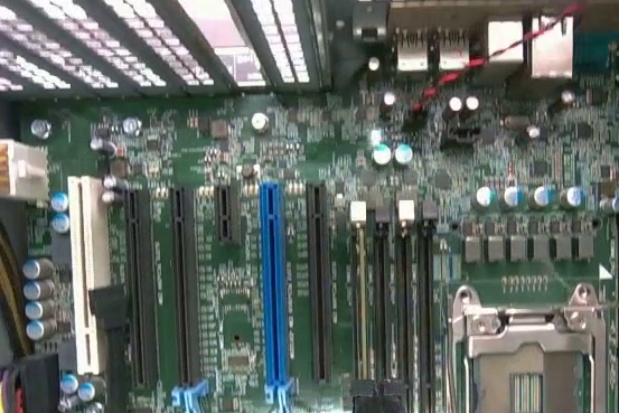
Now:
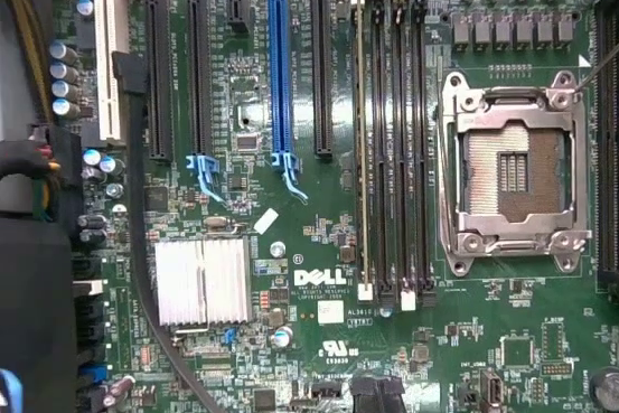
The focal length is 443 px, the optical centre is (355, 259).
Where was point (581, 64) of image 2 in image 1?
[602, 275]
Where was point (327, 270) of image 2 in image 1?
out of view
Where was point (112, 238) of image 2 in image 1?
out of view
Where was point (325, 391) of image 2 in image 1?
out of view
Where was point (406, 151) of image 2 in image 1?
[412, 373]
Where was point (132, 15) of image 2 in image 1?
[113, 222]
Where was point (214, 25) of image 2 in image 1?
[201, 234]
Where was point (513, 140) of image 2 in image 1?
[527, 361]
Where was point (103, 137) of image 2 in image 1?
[81, 367]
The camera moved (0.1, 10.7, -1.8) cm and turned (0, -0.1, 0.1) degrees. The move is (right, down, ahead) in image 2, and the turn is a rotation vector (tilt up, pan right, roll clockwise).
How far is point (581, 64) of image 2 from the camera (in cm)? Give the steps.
Match in image 1: (602, 275)
Lens distortion: small
Corrected for the turn = (602, 275) rotated by (0, 0.1, -0.1) degrees = (603, 275)
Shift in y = 275 - 64 = 211 px
Pixels from centre = 275 - 259 = 16 px
Depth = (focal length * move down - pixels from centre * move ahead) / shift = (443 * 10.7 - 16 * (-1.8)) / 211 = (4740.1 - (-28.8)) / 211 = 4768.9 / 211 = 22.6 cm
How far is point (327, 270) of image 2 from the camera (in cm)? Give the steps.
Match in image 1: out of view, so can't triangulate
Depth ≈ 22.6 cm
